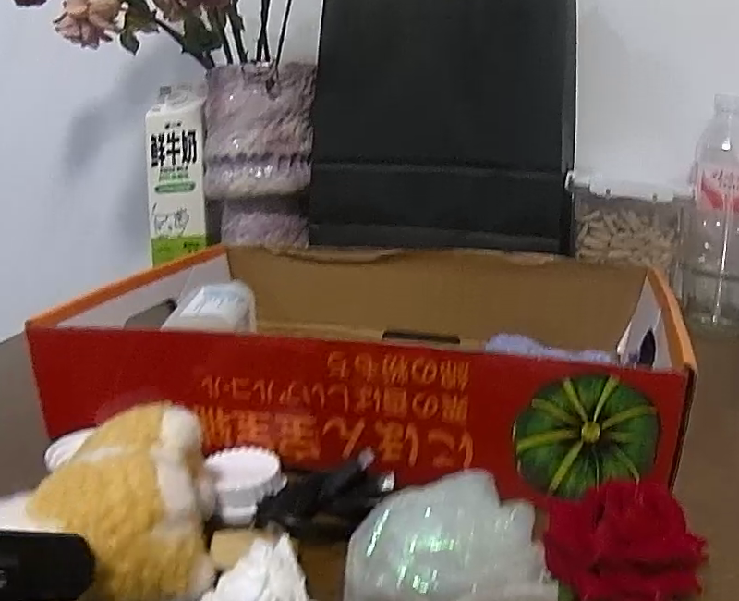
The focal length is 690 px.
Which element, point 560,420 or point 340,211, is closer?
point 560,420

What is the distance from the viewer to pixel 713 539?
0.821 feet

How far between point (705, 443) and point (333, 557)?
222 mm

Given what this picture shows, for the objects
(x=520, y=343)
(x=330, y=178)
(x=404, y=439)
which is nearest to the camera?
(x=404, y=439)

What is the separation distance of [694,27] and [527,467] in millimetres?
588

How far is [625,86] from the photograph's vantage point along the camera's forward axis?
68.2 cm

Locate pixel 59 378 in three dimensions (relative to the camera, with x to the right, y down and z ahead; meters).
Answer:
(-0.167, 0.033, 0.343)

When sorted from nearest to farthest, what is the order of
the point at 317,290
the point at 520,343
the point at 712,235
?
the point at 520,343 < the point at 317,290 < the point at 712,235

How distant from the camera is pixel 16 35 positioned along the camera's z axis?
38.35 inches

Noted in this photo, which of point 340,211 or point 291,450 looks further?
point 340,211

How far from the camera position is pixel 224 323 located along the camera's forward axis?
362 millimetres

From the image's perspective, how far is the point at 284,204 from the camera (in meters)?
0.748

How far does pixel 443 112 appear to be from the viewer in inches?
25.62

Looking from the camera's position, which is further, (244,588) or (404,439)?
(404,439)

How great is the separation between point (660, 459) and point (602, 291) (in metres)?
0.229

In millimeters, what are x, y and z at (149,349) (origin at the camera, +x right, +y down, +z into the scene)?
(-105, 20, 316)

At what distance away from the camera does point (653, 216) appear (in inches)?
23.54

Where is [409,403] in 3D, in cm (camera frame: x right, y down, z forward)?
(1.7, 4.3, 28.2)

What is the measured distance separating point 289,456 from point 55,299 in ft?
2.892

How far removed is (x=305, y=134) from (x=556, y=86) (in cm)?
27.2

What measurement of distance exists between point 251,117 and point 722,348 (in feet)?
1.685

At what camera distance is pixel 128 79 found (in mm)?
909

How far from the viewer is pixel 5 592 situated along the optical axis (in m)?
0.144
